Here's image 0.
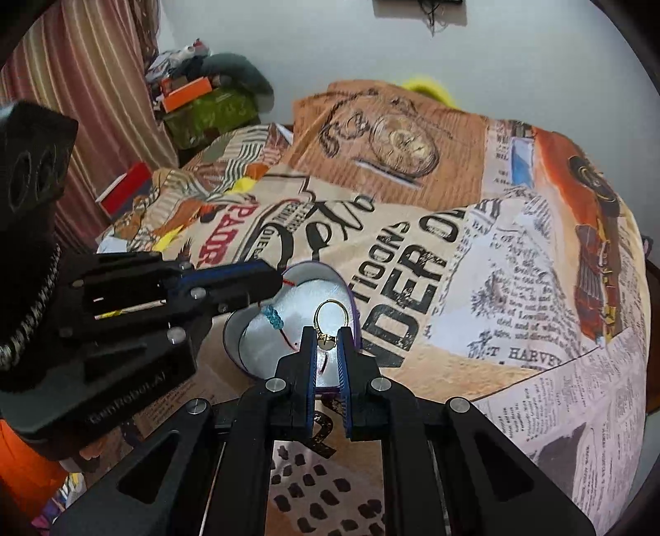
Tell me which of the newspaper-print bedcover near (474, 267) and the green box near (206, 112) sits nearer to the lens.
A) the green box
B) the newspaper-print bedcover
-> B
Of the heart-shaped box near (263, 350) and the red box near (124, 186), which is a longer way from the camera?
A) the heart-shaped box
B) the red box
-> B
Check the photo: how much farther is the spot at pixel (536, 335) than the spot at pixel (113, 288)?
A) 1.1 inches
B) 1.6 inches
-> B
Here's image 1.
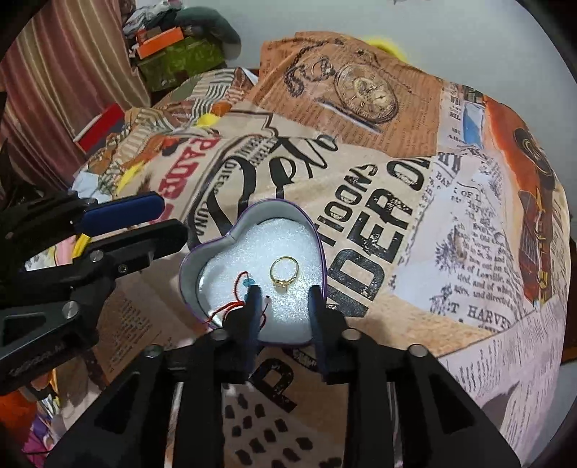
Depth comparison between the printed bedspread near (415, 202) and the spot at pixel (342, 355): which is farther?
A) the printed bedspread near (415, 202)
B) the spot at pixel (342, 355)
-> A
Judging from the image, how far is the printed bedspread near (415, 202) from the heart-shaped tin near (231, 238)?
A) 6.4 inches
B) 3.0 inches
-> A
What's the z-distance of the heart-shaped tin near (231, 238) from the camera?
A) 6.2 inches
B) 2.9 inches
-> A
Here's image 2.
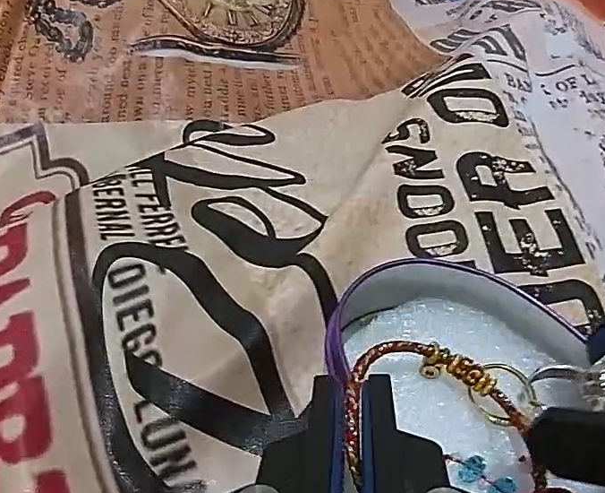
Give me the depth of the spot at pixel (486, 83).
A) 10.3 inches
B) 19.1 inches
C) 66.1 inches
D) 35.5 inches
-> A
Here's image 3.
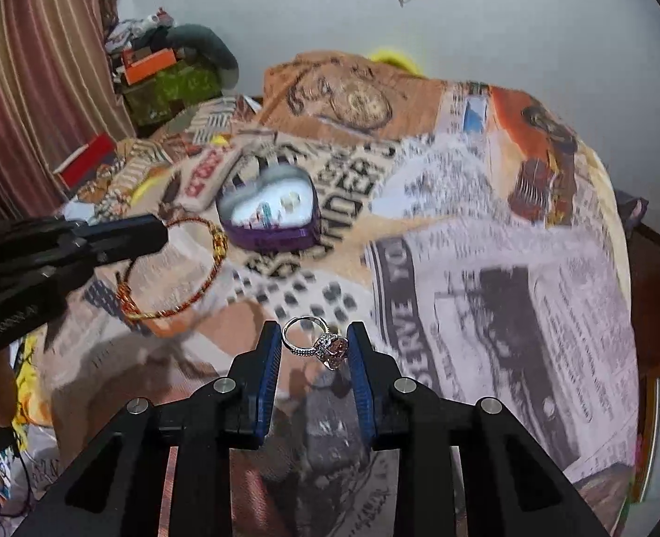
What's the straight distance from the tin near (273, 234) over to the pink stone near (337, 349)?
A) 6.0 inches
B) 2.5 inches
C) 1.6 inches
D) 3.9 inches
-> A
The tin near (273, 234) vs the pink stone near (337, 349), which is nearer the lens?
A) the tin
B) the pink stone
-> B
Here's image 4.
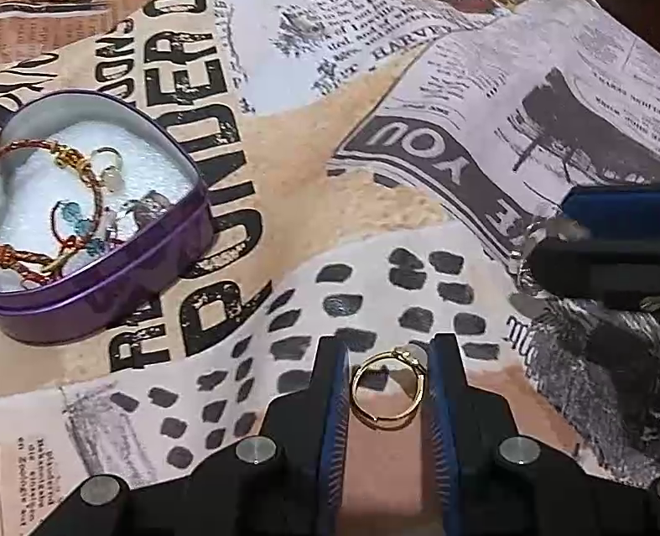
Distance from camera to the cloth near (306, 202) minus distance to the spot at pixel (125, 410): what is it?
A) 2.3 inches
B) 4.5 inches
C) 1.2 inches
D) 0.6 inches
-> C
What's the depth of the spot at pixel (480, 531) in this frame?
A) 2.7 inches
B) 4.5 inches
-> A
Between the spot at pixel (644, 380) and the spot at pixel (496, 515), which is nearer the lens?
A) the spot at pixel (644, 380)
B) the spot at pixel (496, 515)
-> B
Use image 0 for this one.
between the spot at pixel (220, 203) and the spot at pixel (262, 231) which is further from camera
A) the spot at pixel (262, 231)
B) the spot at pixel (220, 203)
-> B
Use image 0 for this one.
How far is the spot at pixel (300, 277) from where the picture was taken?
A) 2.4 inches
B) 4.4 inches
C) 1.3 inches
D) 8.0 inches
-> D
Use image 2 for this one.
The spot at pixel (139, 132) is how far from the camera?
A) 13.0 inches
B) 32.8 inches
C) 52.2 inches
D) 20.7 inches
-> A
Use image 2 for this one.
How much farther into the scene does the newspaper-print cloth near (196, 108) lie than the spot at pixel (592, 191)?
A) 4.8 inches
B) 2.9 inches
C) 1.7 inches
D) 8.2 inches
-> A
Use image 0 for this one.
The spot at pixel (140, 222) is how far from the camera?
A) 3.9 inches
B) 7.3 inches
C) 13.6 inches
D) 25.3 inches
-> D
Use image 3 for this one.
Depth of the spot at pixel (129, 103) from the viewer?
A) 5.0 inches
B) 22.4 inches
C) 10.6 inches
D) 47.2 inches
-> D
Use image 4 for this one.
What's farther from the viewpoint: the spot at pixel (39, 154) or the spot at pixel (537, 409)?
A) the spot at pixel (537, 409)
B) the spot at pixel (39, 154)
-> B
